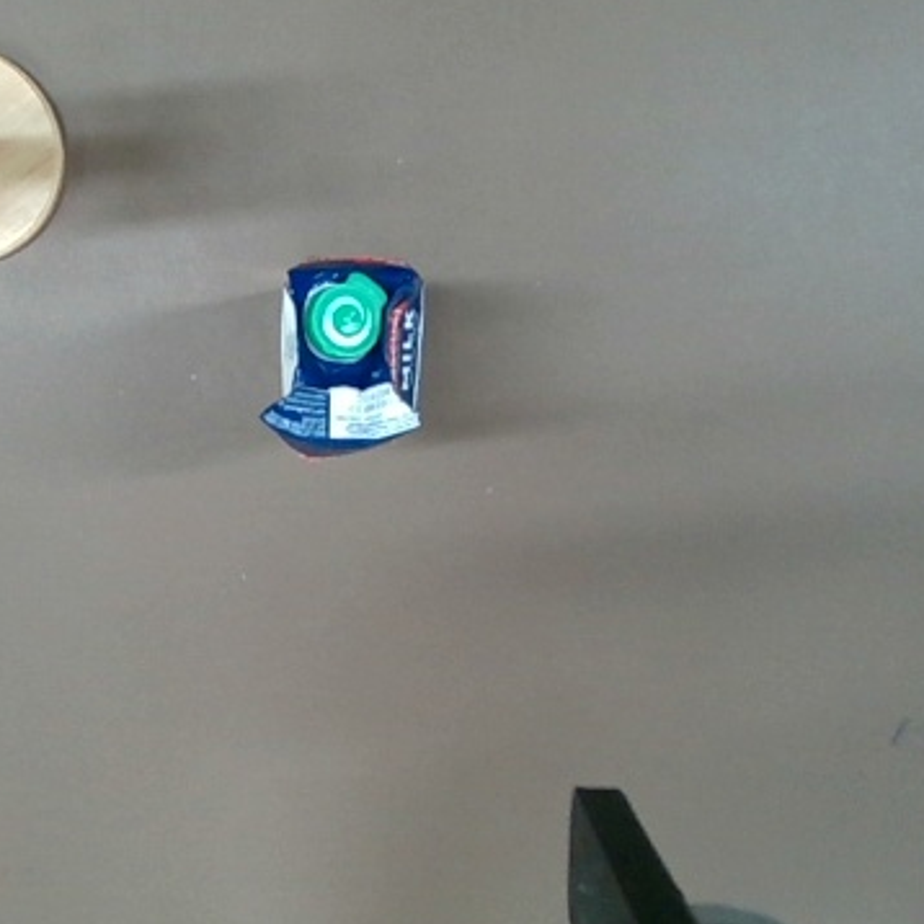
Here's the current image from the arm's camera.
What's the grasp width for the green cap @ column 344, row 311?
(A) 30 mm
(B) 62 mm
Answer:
(A) 30 mm
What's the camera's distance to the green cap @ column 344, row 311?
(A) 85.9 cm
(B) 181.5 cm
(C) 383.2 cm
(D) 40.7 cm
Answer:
(D) 40.7 cm
